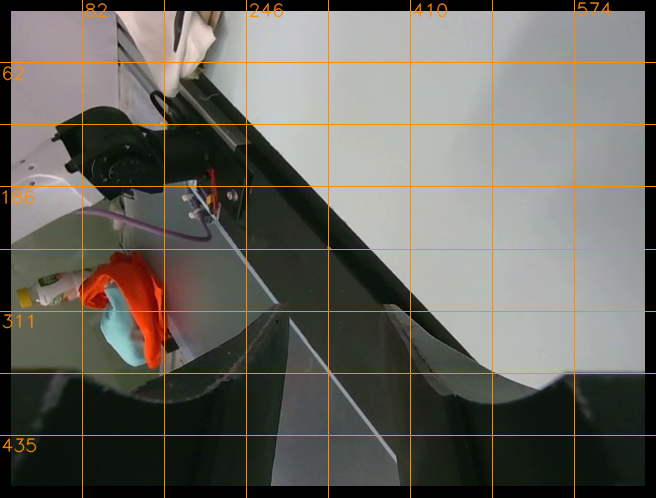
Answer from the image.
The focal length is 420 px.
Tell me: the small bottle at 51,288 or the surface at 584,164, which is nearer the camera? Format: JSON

{"result": "surface at 584,164"}

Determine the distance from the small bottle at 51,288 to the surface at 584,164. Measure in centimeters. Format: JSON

{"result_cm": 97.2}

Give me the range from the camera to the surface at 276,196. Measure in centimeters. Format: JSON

{"result_cm": 42.7}

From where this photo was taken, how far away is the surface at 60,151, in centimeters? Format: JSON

{"result_cm": 42.0}

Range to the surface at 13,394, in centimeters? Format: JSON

{"result_cm": 3.5}

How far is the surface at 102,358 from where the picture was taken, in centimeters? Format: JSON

{"result_cm": 144.1}

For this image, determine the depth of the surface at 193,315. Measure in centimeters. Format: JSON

{"result_cm": 70.8}

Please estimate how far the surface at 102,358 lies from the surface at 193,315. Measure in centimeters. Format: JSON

{"result_cm": 95.4}

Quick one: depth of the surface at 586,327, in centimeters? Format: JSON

{"result_cm": 23.4}

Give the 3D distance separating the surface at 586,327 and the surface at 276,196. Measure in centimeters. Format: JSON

{"result_cm": 29.3}

